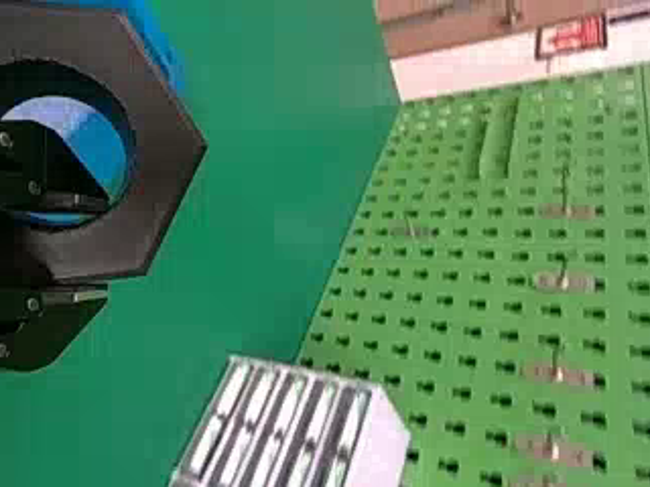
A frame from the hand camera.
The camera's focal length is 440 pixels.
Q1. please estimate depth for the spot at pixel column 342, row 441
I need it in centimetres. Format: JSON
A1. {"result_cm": 45.7}

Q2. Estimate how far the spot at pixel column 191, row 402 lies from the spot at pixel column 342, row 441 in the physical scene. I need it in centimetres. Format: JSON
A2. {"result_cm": 20.2}

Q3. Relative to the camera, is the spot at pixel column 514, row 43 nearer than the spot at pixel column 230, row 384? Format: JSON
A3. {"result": false}

